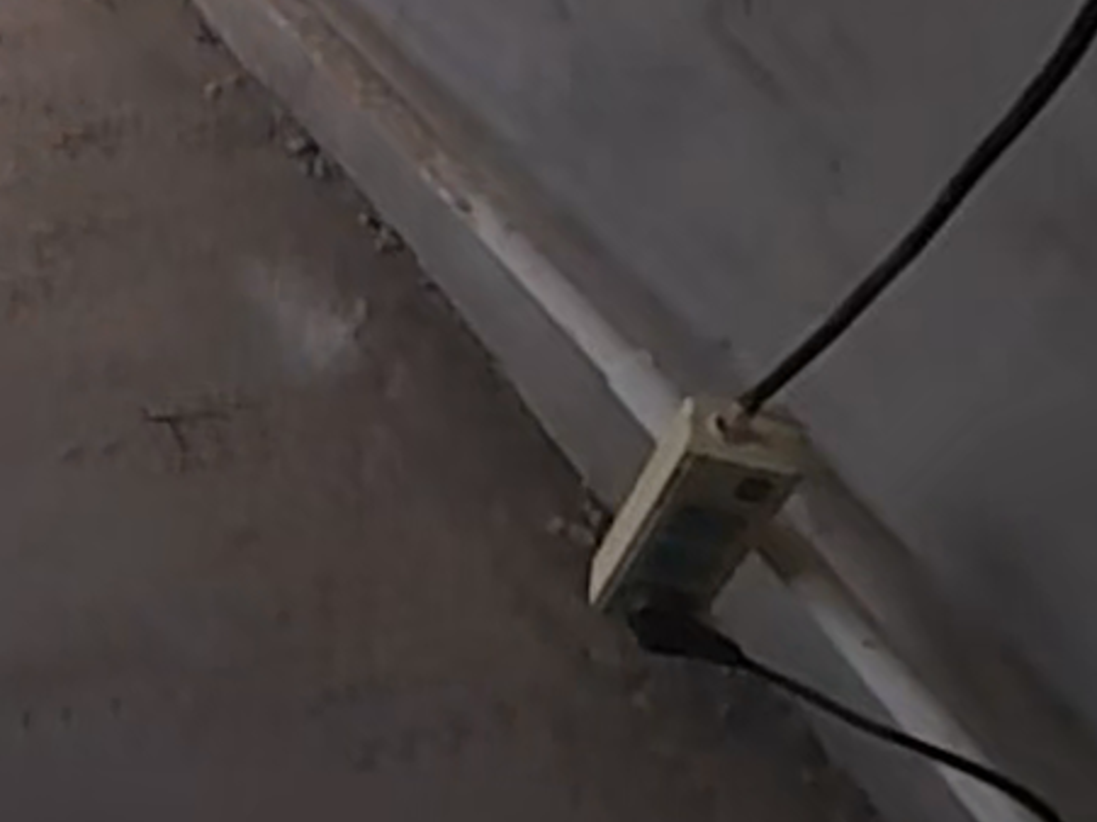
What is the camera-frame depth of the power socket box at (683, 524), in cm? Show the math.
Edge pixels: (744, 414), (623, 621)
Real span across the line of sight ≈ 12.0 cm
Span in pixels = √((744 − 623)² + (621 − 414)²) = 240 px
Focal length ≈ 1790 px
Distance = focal length × real span ÷ span in pixels = 1790 × 12.0 ÷ 240 = 89.5 cm
